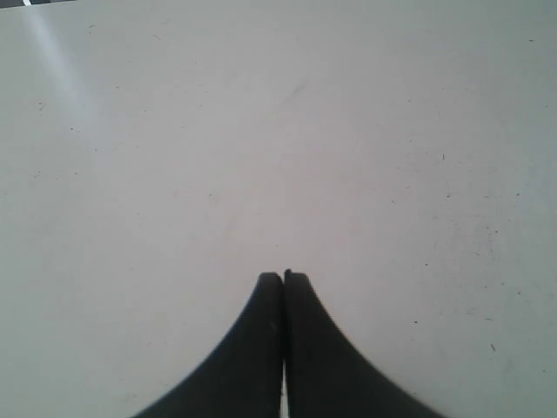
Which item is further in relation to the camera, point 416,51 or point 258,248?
point 416,51

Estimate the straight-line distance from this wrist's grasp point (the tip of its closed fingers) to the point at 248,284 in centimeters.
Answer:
14.7

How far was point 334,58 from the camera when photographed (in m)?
0.461

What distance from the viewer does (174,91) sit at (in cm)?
43.8

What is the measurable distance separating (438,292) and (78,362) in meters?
0.206

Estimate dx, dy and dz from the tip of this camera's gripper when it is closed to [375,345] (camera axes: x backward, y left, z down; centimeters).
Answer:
(-11.0, -5.1, 5.1)

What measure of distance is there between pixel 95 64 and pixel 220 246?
32.4 cm

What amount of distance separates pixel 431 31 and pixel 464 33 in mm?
35

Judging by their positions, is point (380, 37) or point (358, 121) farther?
point (380, 37)

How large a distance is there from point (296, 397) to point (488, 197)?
10.84 inches

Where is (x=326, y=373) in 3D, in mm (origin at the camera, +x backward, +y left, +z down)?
(-71, -8, 30)

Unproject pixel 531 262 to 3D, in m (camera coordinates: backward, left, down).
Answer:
(-0.259, -0.152, 0.044)

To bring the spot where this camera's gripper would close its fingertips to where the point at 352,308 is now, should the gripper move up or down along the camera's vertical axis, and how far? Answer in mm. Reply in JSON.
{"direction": "down", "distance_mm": 36}

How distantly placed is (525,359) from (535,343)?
1.1cm

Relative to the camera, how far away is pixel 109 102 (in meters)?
0.430

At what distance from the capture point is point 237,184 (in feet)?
1.077

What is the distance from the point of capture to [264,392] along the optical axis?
0.213ft

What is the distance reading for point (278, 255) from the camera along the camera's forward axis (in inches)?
10.89

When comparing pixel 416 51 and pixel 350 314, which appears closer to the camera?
pixel 350 314

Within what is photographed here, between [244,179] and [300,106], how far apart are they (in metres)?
0.109

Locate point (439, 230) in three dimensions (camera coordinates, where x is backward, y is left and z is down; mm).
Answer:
(-281, -106, 27)

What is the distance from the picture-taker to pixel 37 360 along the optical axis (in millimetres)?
241

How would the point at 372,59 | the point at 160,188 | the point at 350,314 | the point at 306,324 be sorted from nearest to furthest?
the point at 306,324 < the point at 350,314 < the point at 160,188 < the point at 372,59

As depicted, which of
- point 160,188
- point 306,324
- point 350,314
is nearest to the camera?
point 306,324

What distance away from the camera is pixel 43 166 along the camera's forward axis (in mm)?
361

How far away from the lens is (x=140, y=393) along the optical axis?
0.224 m

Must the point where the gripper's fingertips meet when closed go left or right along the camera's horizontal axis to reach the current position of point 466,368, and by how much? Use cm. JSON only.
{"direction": "right", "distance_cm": 9.3}
